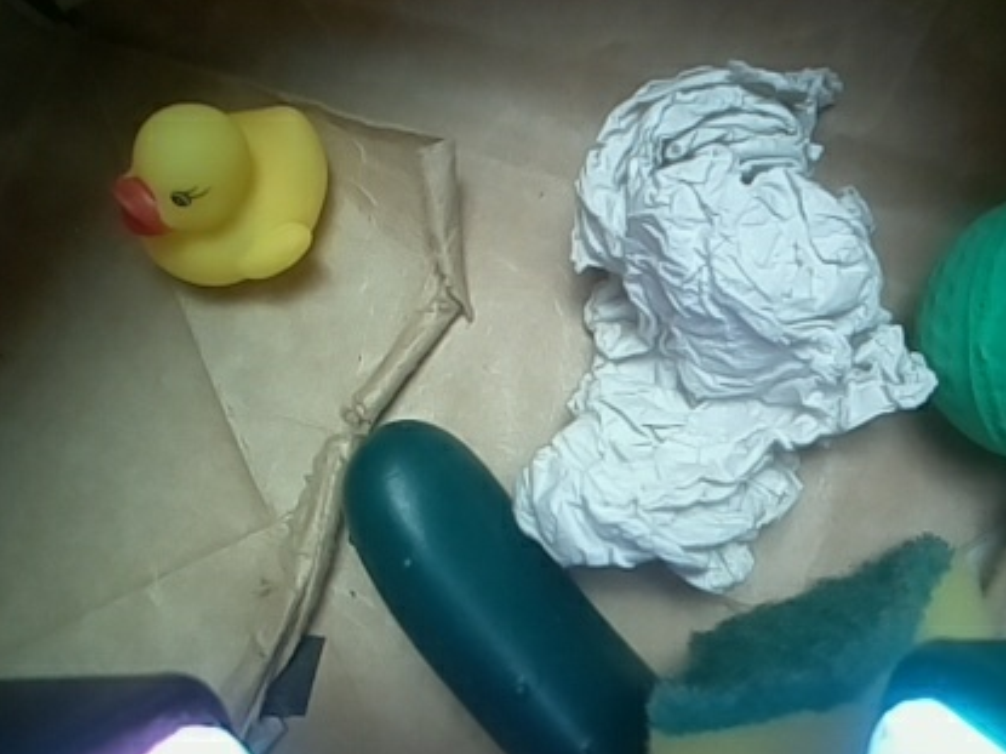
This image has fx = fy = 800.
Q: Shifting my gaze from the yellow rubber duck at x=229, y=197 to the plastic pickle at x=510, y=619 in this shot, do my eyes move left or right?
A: Right.
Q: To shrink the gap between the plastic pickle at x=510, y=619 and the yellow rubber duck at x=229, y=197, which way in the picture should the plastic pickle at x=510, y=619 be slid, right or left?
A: Left.
